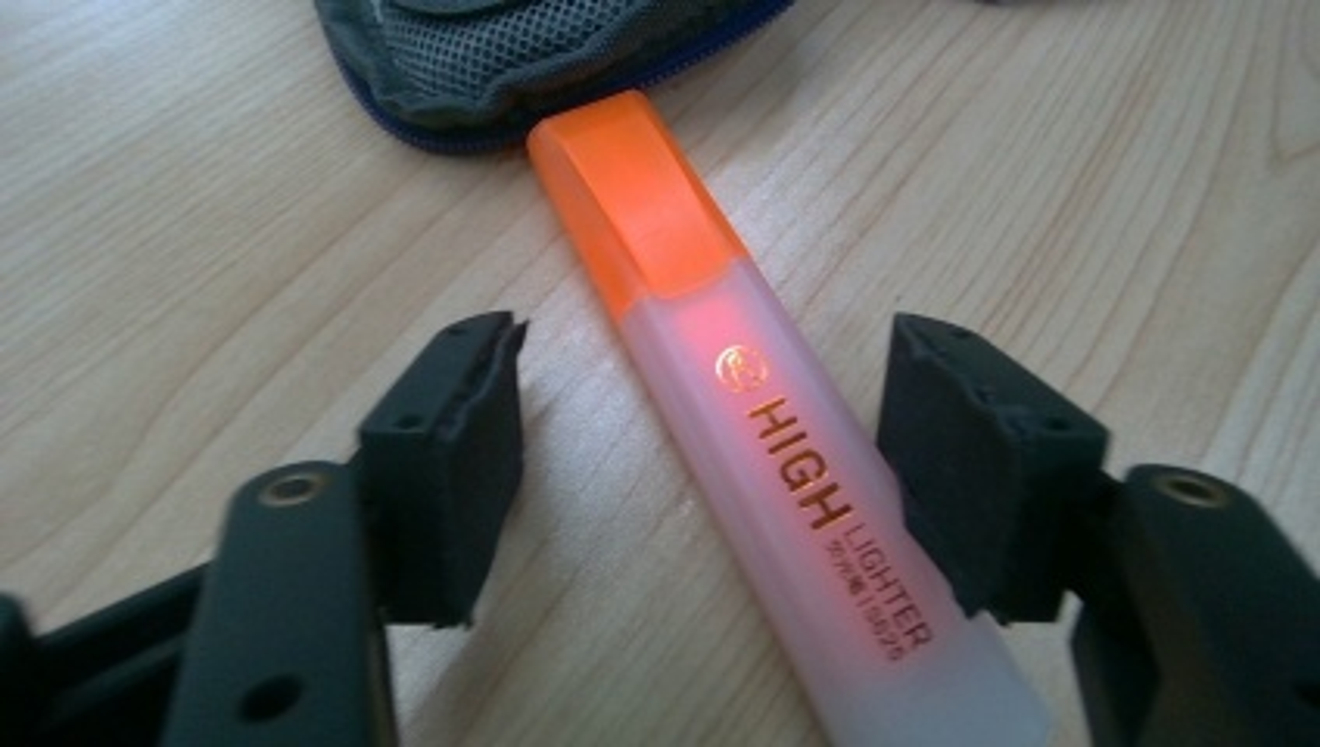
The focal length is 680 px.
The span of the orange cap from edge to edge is 2 centimeters.
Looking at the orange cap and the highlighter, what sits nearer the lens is the highlighter.
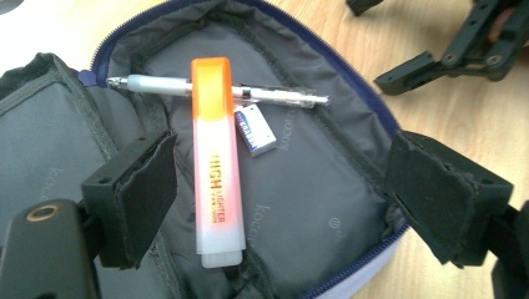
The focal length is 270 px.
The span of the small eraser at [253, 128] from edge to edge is 2 centimeters.
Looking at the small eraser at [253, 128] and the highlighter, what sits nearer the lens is the highlighter.
